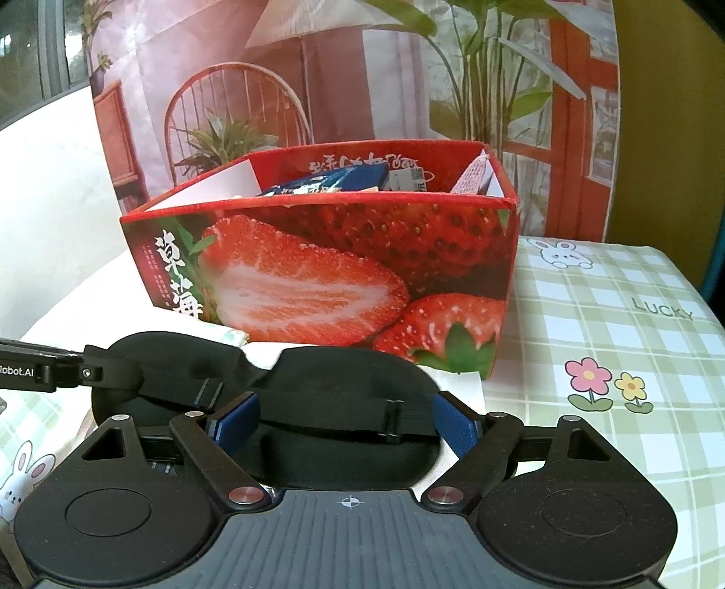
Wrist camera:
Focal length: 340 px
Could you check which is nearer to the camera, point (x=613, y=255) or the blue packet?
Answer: The blue packet sits closer.
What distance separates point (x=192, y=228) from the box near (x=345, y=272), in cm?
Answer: I'd say 12.5 cm.
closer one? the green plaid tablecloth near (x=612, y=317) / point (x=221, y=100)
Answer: Looks like the green plaid tablecloth near (x=612, y=317).
